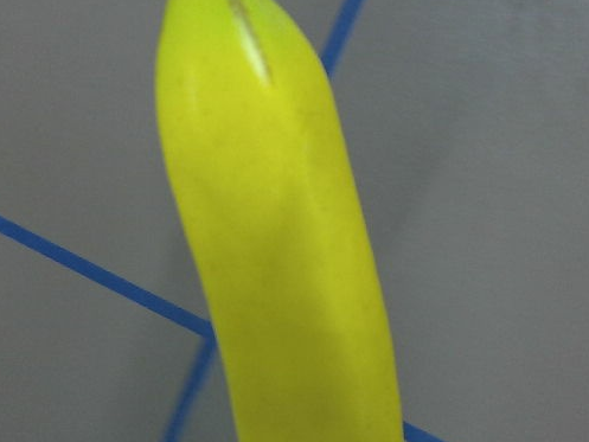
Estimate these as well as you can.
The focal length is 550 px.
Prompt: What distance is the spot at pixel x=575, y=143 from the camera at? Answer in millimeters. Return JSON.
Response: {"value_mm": 297}

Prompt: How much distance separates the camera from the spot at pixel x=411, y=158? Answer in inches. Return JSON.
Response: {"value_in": 12.1}

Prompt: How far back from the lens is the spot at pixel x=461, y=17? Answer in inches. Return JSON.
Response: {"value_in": 11.8}

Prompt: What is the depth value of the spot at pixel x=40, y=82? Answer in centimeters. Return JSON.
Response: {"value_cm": 33.2}

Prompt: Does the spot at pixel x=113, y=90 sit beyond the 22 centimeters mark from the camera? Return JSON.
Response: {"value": true}

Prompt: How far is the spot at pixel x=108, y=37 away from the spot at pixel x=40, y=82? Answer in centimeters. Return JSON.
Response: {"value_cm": 5.2}

